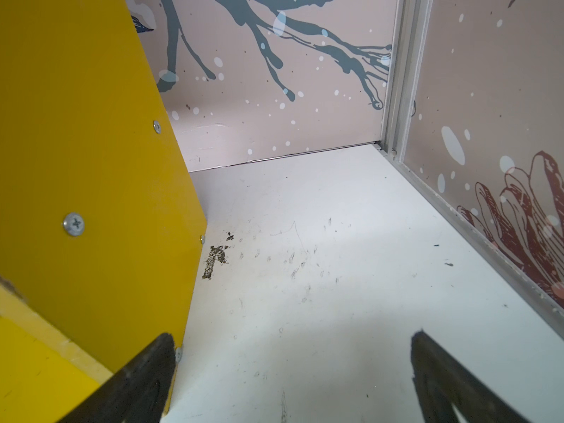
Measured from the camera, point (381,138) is 49.5 cm away.
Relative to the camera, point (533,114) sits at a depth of 22.7 cm.
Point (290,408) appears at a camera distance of 16.8 cm.
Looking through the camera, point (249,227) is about 31.7 cm away.
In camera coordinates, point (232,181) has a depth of 41.3 cm.
